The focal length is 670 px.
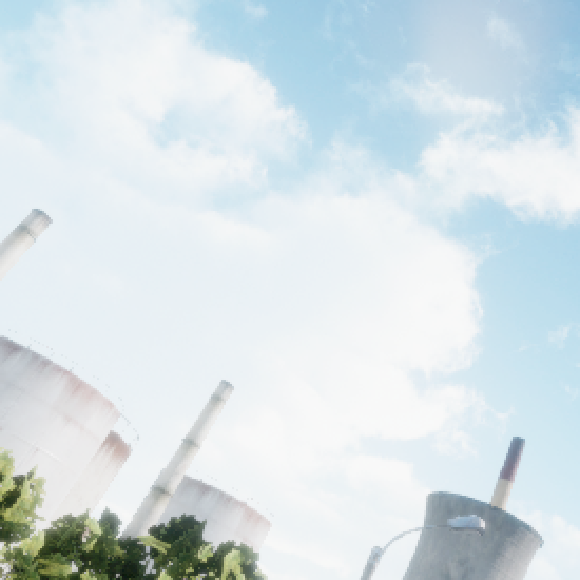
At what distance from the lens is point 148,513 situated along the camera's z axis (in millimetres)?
63081

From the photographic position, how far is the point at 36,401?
54.6 metres

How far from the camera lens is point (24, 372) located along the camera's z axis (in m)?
55.0

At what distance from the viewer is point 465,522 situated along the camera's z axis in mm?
15460

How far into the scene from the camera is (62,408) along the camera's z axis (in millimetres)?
55415

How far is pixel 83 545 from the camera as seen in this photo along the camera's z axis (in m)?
27.7

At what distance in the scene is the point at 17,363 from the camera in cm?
5515

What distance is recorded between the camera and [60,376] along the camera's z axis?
182 feet

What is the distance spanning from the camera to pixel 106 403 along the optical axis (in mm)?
58264
